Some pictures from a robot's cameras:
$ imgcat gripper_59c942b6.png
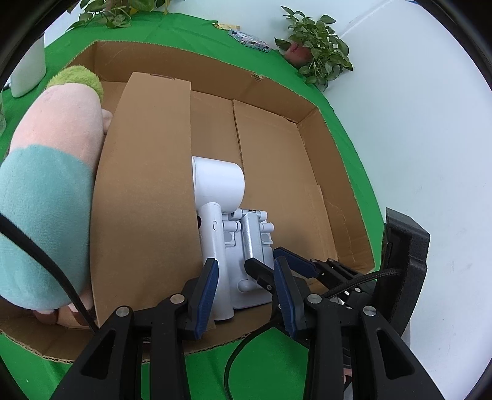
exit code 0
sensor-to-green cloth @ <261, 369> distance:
0.177 m
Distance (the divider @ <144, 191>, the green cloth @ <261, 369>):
0.236 m
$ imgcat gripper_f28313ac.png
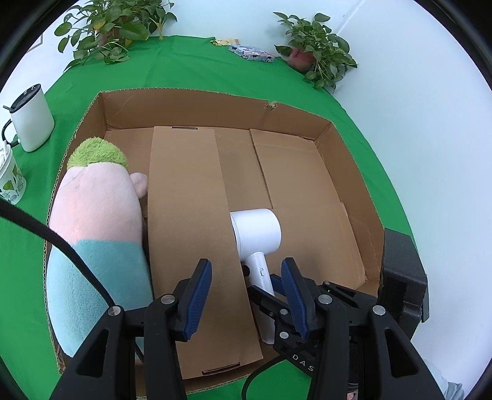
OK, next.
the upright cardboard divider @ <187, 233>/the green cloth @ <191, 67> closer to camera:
The upright cardboard divider
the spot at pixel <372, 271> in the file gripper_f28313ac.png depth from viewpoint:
0.289 m
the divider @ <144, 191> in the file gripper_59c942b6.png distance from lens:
0.120 m
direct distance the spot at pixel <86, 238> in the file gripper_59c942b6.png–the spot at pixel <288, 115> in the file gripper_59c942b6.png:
0.421 m
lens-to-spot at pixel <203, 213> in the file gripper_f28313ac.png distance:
0.172 m
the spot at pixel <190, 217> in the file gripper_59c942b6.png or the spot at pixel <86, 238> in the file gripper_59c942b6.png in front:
The spot at pixel <86, 238> in the file gripper_59c942b6.png
